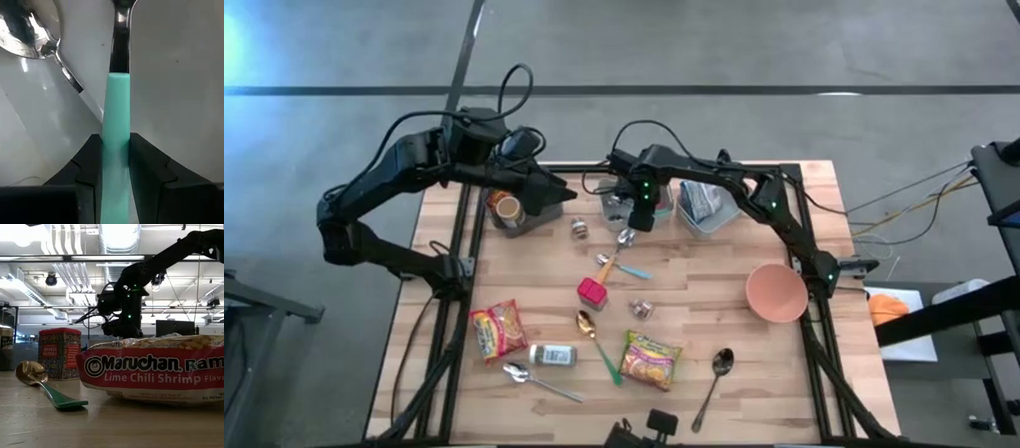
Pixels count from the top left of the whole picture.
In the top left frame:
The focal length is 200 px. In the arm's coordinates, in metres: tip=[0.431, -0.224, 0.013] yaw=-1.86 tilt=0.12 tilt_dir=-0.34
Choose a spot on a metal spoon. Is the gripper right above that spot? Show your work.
Metal spoon: pixel (19, 28)
Where the gripper would land: (119, 145)
Gap right in the picture ≈ -0.048 m
Gap up in the picture ≈ 0.059 m
Picture right, in the arm's axes = (cos(yaw), sin(yaw)) = (cos(-1.86), sin(-1.86)) = (-0.285, -0.958)
Picture up, in the arm's axes = (-sin(yaw), cos(yaw)) = (0.958, -0.285)
Move = gap right * picture right + gap up * picture up = -0.048 * (-0.285, -0.958) + 0.059 * (0.958, -0.285) = (0.070, 0.029) m
Target = tip + move = (0.431, -0.224) + (0.070, 0.029) = (0.501, -0.195) m
Distance to move = sqrt(0.070^2 + 0.029^2) = 0.076 m
Lined up (within 0.02 m)? 0.076 >= 0.02, so no
